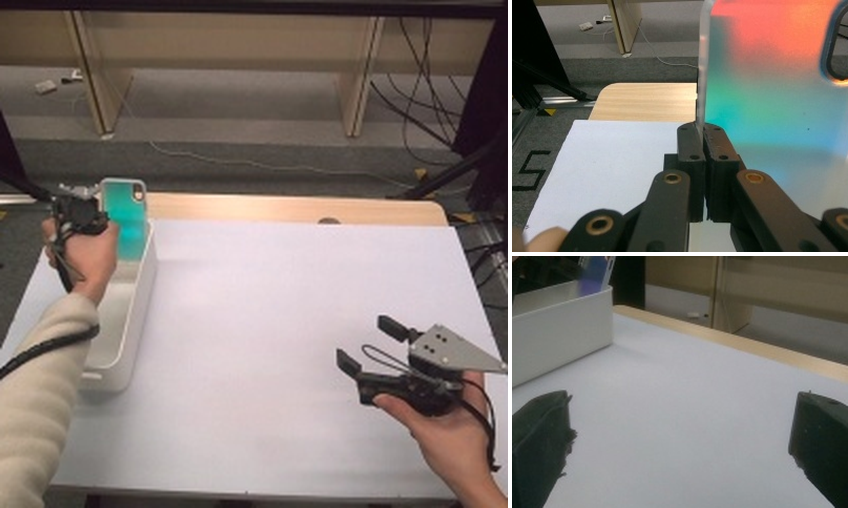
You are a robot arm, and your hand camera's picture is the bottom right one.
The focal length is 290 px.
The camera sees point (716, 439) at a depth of twelve inches.
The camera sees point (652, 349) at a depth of nineteen inches.
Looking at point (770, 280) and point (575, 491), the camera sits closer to point (575, 491).
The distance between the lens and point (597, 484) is ten inches.
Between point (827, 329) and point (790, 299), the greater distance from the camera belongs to point (827, 329).
